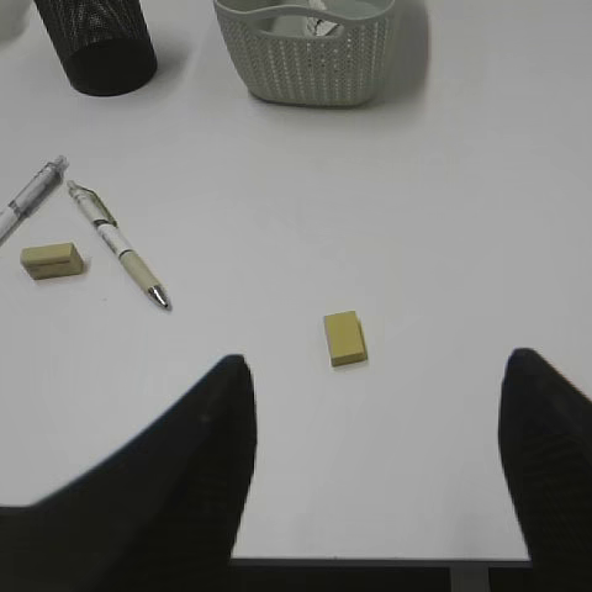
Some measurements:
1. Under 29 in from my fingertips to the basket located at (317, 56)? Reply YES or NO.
YES
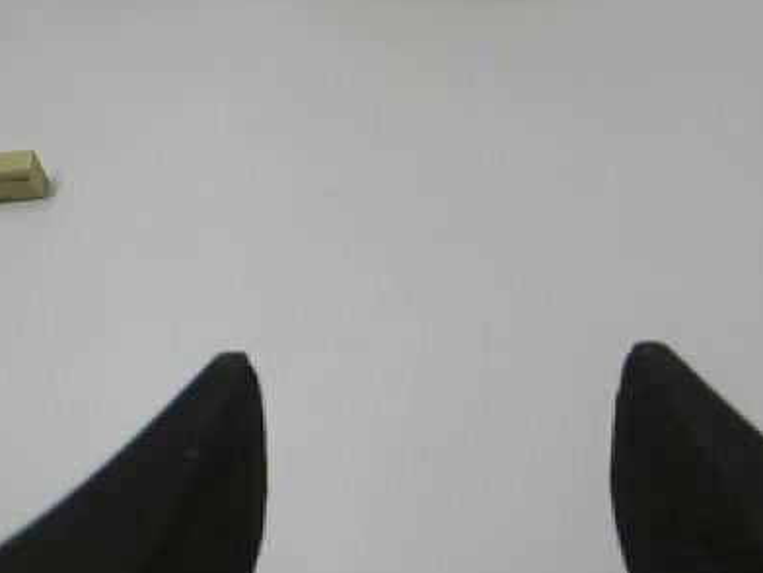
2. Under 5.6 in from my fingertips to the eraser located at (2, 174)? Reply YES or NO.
NO
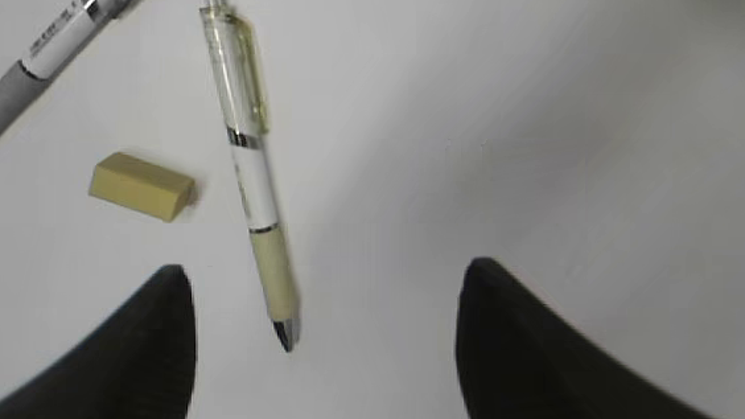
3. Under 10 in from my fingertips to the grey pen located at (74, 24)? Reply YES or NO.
YES
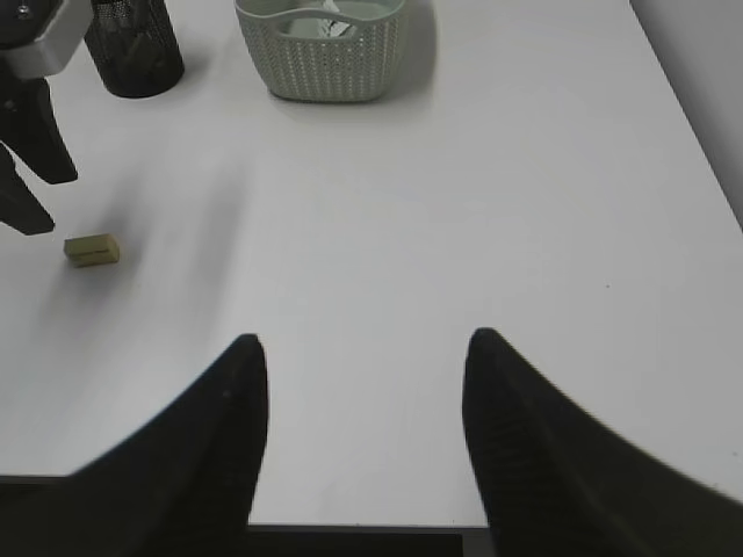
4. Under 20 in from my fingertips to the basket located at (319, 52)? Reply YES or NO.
YES
